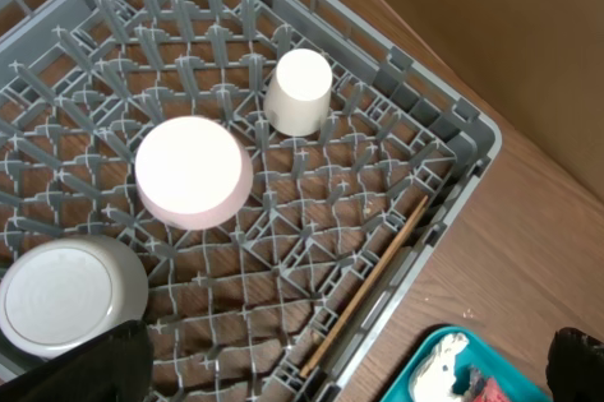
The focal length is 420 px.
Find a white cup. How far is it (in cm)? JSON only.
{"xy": [298, 96], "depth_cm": 41.7}
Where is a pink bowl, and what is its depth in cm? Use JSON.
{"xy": [193, 162], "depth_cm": 40.1}
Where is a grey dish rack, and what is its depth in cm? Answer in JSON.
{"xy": [153, 42], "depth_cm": 48.0}
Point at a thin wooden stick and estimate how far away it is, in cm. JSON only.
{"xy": [411, 221], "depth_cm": 50.9}
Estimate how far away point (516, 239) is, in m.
0.561
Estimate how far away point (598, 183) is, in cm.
57.5
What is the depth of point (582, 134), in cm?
52.8
